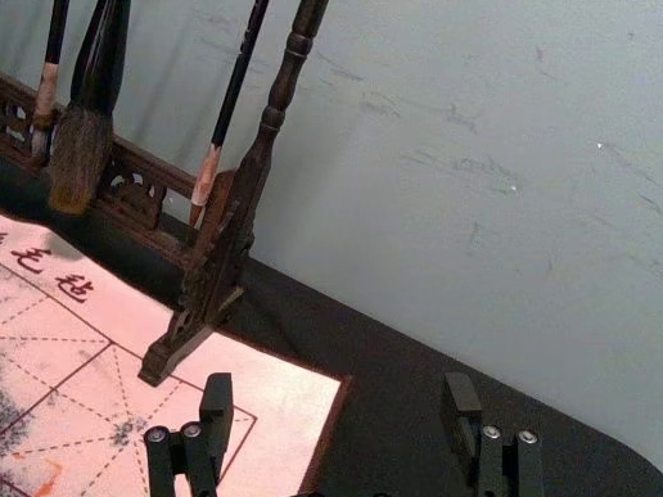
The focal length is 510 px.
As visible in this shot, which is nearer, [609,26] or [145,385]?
[145,385]

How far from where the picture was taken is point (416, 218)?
1.316ft

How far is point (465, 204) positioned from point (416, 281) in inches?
2.95

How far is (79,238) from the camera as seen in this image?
375 millimetres

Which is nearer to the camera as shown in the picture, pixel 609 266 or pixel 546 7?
pixel 546 7

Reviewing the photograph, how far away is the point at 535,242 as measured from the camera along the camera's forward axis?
383mm

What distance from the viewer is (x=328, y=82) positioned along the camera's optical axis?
382 mm

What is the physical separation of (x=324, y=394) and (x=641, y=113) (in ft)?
0.918

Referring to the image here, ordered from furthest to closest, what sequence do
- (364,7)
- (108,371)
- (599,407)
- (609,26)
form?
(599,407) → (364,7) → (609,26) → (108,371)

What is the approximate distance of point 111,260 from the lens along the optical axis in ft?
1.207

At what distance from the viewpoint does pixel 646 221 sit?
0.360 meters

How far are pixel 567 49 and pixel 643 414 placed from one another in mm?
286

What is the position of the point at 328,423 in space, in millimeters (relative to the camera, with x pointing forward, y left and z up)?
(311, 2, -106)

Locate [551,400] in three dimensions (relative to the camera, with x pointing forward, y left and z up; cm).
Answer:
(42.3, -18.0, -12.4)

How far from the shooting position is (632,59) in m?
0.328

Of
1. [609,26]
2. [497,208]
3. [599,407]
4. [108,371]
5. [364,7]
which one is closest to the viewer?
[108,371]

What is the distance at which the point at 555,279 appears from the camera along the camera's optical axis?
0.389 m

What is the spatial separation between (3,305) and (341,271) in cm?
24.6

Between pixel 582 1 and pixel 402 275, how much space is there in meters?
0.230

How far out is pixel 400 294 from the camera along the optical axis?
1.393 feet

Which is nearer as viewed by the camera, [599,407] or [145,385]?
[145,385]

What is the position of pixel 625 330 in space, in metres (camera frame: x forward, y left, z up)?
(0.389, -0.221, -0.062)

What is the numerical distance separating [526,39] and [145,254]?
0.317 metres
